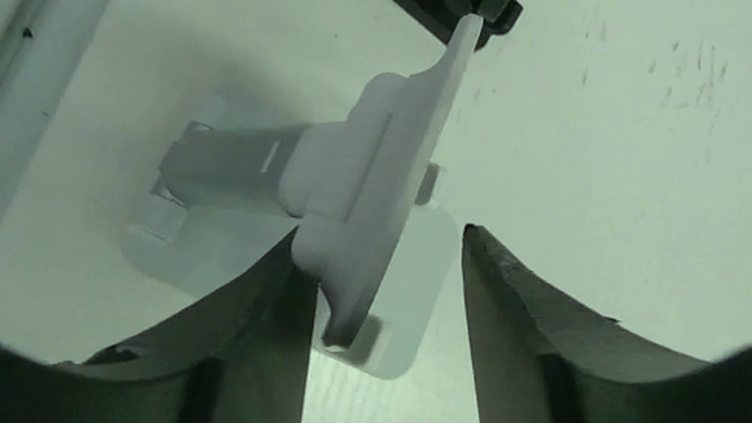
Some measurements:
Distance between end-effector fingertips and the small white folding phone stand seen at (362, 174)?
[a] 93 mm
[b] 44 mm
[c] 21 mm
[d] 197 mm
b
